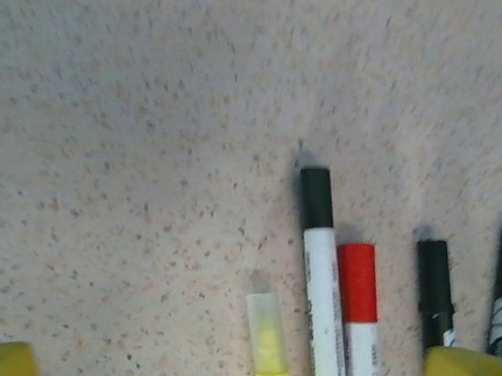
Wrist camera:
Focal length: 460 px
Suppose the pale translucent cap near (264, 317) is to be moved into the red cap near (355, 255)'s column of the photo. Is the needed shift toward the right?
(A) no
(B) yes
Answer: B
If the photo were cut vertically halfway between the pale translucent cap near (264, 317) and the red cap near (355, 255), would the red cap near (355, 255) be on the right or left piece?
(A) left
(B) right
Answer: B
